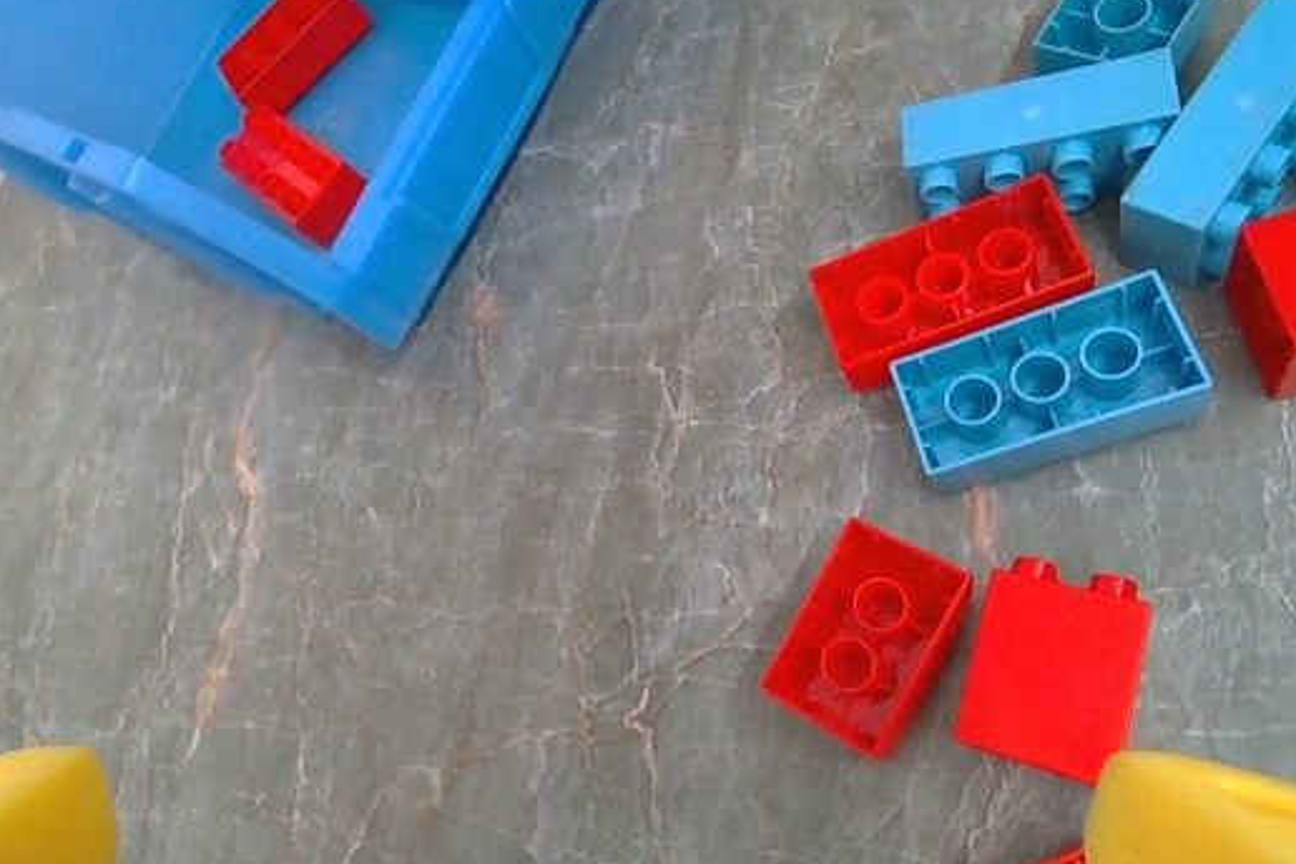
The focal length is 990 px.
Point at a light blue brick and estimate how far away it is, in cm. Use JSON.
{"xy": [1096, 370], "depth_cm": 24.0}
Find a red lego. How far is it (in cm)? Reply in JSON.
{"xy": [862, 654], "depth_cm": 23.6}
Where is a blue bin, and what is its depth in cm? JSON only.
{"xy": [71, 13], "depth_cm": 41.9}
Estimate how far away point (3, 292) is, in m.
0.489
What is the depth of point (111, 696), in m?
0.366
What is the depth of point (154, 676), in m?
0.360
